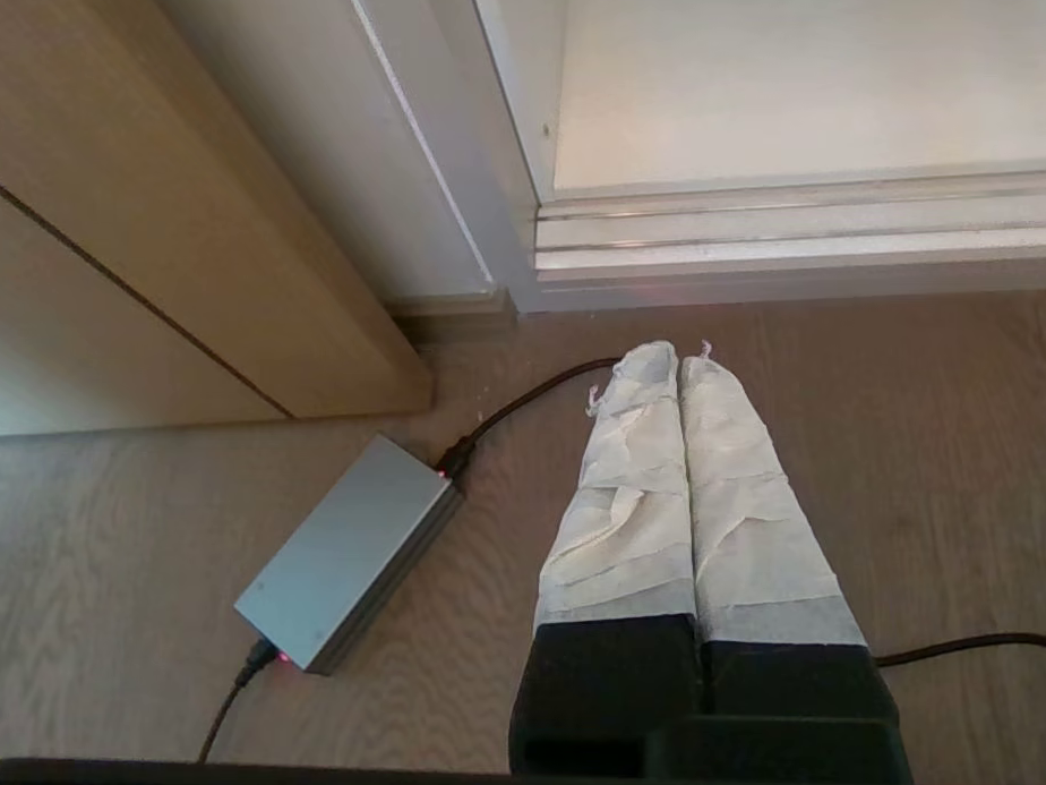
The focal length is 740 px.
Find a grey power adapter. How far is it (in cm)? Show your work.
Position in the image: (345, 569)
Edge pixels: (273, 651), (421, 461)
Size in pixels = sqrt((421 - 273)^2 + (651 - 461)^2) = 241 px
Physical size: about 21.1 cm
Depth = focal length * physical size / size in pixels = 740 * 21.1 / 241 = 64.8 cm
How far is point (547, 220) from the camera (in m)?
0.811
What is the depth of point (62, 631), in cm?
75.3
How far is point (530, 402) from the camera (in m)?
0.791
